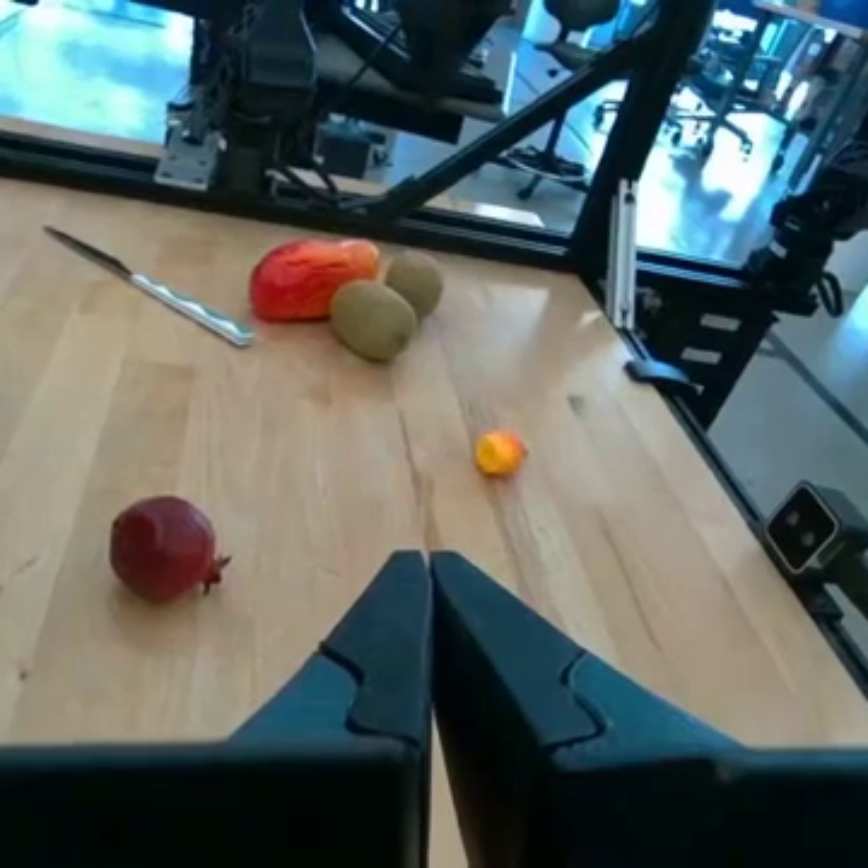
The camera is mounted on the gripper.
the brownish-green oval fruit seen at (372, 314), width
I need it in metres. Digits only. 0.066
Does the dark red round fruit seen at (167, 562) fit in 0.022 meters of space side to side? No
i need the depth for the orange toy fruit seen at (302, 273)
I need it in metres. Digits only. 0.596
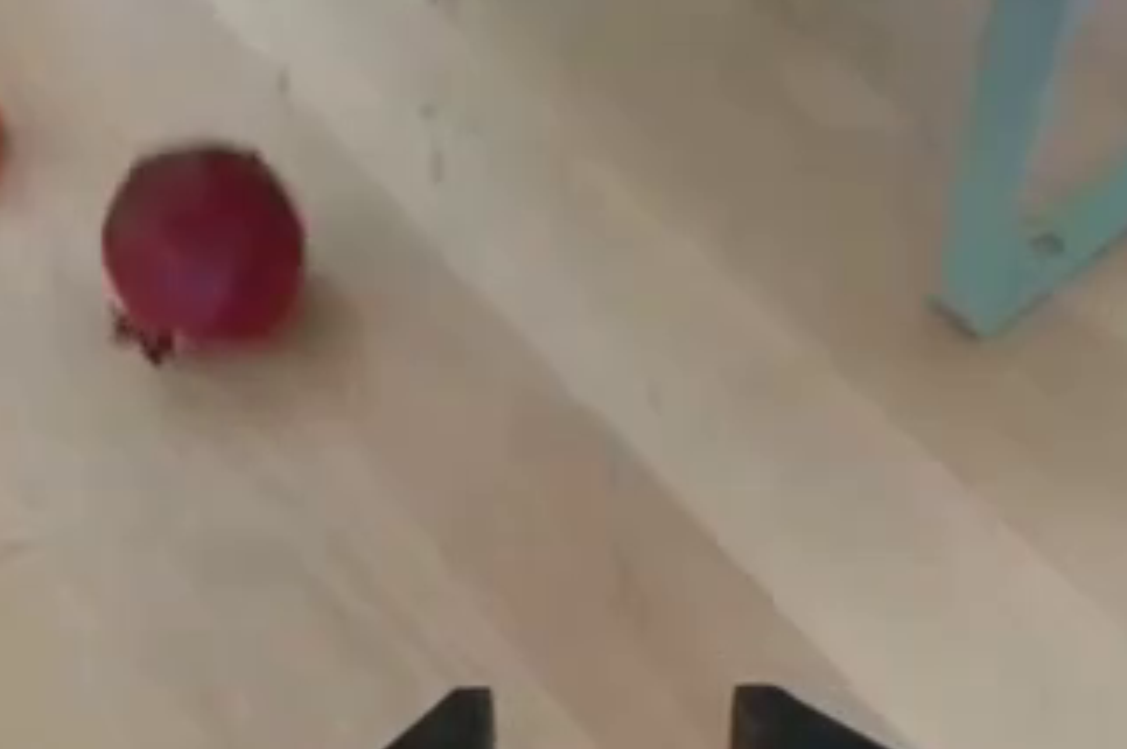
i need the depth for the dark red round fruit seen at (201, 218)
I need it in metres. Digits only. 0.261
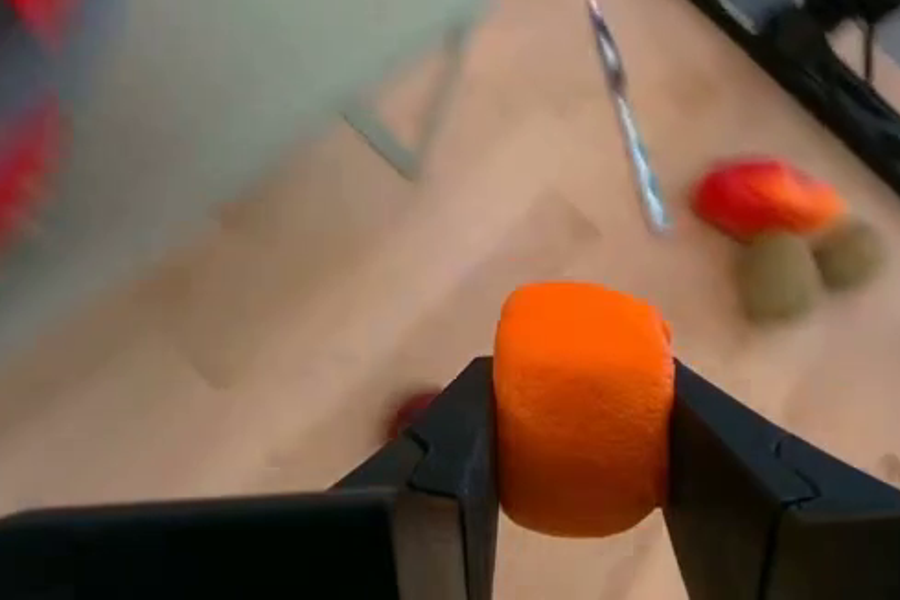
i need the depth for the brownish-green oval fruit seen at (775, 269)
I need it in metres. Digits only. 0.439
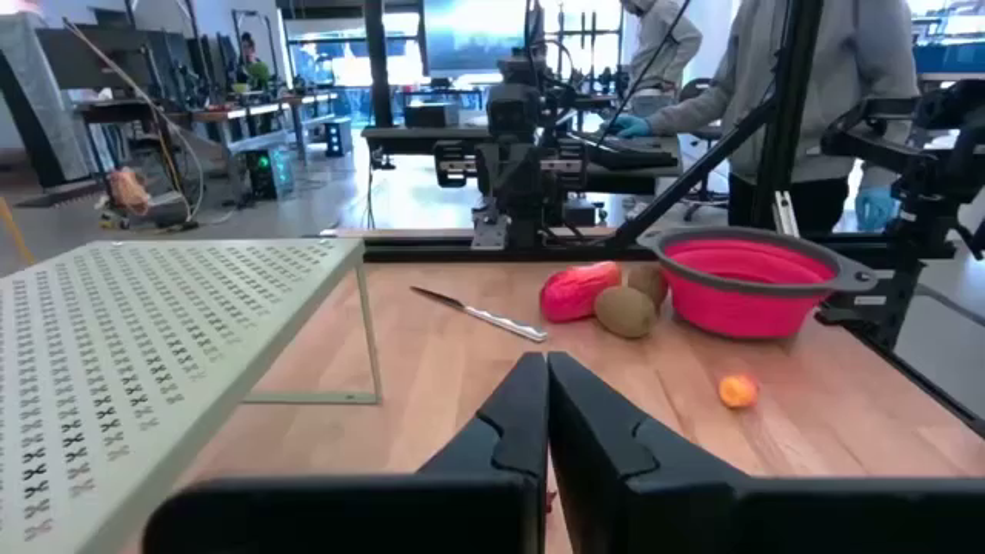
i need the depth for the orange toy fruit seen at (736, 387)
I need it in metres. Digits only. 0.429
